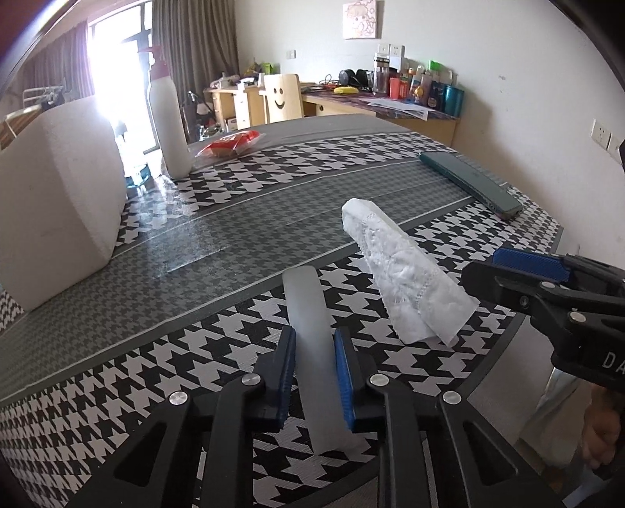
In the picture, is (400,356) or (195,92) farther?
(195,92)

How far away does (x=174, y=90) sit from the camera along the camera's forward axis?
0.195 metres

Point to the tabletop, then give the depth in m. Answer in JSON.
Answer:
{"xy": [234, 242], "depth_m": 0.183}

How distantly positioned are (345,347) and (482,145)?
1.159 metres

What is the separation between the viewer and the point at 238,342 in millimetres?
129

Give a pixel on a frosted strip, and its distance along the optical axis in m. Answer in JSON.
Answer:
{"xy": [307, 312], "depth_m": 0.132}

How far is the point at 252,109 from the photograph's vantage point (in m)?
1.400

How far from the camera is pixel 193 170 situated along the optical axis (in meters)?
0.287

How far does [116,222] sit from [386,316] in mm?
285

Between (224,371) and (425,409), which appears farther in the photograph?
(224,371)

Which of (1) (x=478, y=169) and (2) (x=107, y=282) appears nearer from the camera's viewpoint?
(2) (x=107, y=282)

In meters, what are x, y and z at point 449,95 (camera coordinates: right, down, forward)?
(0.594, -0.776, 0.719)

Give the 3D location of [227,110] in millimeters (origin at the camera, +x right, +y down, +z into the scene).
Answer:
(-894, -1670, 1949)

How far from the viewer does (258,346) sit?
0.420 ft

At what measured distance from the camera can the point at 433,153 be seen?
0.997 ft

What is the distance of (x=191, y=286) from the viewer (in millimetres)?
155

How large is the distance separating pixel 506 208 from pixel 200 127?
10.117ft

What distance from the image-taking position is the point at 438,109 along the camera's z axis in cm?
79.3

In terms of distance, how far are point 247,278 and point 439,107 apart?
115.3cm
